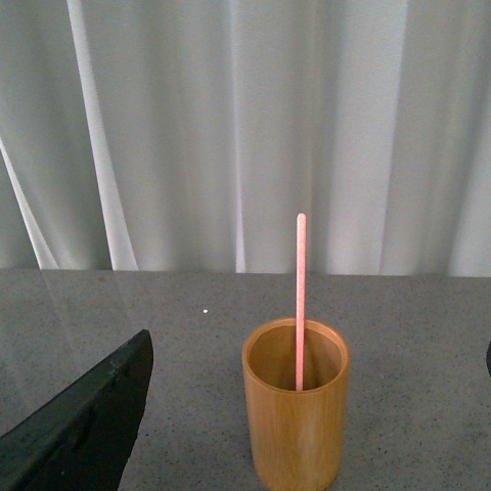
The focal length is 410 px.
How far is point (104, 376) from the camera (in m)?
0.08
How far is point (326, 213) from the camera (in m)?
0.62
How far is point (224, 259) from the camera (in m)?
0.68
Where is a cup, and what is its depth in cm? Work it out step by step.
Location: (295, 427)
Edge pixels: (247, 404), (345, 404)
Size in the image = 345 − 247 = 98 px
Actual size ≈ 7.5 cm
Depth = focal length × actual size / size in the image = 410 × 7.5 / 98 = 31.4 cm
